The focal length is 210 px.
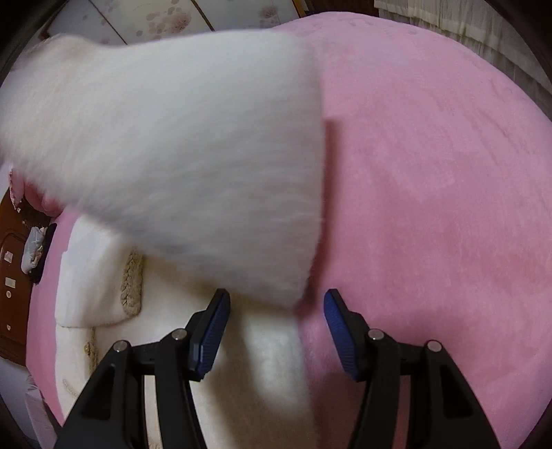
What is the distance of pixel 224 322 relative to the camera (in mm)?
104

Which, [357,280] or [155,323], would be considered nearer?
[357,280]

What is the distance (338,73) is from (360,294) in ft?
0.91

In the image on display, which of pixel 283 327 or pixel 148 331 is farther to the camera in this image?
pixel 148 331

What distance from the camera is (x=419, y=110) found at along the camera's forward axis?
13.6cm

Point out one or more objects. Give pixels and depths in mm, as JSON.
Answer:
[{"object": "pink bed cover", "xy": [431, 173], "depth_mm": 111}]

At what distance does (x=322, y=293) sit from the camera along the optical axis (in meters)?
0.12

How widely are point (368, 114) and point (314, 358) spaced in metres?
0.19

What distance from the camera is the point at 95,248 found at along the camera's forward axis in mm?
237

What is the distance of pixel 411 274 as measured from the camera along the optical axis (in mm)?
97

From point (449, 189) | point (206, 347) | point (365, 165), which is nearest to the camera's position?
point (206, 347)

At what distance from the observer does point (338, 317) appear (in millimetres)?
88

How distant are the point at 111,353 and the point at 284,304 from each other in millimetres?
93

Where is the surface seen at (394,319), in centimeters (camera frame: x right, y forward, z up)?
(6.3, 9.5, -4.4)

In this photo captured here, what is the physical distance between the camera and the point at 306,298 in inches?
4.70

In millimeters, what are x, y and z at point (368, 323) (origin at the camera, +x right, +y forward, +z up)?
(50, 101, -46)

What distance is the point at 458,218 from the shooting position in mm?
93

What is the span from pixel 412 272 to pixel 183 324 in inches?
5.98
